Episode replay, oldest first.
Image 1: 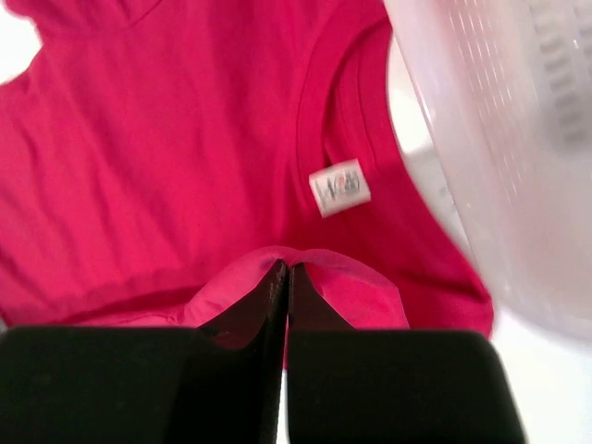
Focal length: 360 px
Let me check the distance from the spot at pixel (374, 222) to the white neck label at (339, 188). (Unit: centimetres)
3.2 cm

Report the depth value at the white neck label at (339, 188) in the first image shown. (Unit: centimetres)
23.9 cm

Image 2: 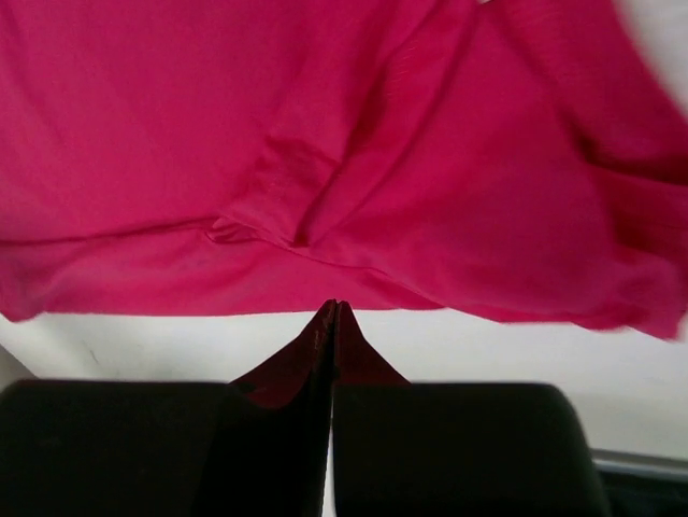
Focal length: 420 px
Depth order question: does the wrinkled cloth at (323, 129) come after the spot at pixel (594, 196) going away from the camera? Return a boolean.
true

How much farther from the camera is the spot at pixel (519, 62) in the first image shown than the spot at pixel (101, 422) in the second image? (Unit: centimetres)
15.1 cm

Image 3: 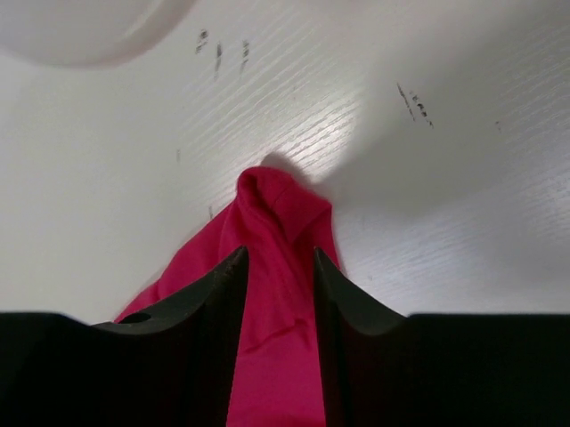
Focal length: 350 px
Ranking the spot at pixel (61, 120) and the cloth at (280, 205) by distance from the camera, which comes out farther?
the spot at pixel (61, 120)

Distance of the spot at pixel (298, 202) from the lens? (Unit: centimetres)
16.5 cm

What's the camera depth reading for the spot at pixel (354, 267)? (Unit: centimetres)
17.6 cm

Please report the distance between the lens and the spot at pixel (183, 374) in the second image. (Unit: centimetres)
42.0 cm

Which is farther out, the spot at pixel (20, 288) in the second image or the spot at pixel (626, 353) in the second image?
the spot at pixel (20, 288) in the second image

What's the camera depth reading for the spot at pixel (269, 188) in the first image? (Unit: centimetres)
26.2 cm

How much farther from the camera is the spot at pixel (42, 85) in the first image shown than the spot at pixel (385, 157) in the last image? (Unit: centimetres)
16.2 cm

